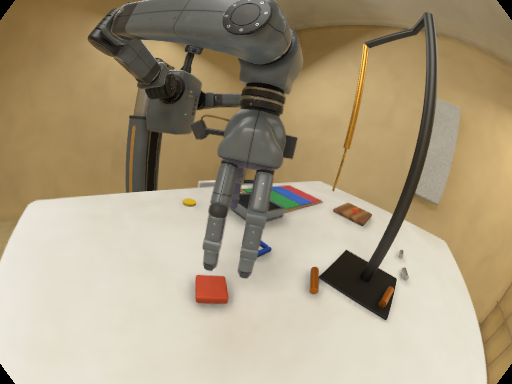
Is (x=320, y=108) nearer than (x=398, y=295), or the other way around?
(x=398, y=295)

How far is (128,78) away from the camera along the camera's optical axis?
48.43 inches

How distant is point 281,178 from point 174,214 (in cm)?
201.3

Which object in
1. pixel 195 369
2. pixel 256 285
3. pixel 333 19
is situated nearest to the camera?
pixel 195 369

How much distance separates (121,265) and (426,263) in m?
0.815

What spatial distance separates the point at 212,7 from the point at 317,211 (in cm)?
65.5

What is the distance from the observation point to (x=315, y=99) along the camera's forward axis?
1.890 metres

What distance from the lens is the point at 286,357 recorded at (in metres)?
0.156

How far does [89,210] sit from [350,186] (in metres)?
1.951

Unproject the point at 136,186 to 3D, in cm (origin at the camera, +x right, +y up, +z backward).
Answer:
(-63.5, 2.9, -84.6)

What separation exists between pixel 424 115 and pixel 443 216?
164.2 cm

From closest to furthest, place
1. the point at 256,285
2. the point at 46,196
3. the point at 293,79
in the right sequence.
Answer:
the point at 293,79
the point at 256,285
the point at 46,196

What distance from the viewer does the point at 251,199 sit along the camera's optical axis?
207 millimetres

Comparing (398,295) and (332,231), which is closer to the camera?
(398,295)

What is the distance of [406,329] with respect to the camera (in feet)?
0.600

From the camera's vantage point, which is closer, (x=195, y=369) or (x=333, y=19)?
(x=195, y=369)

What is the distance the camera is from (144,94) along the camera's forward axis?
2.318ft

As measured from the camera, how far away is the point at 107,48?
0.753ft

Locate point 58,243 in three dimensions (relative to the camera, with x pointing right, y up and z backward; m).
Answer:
(-0.352, -0.092, -0.186)

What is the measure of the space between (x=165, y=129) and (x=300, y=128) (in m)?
1.695

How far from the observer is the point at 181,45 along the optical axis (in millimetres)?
1406

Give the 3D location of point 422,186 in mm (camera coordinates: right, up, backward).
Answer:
(1392, 46, -1111)

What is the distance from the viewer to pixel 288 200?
0.667 meters
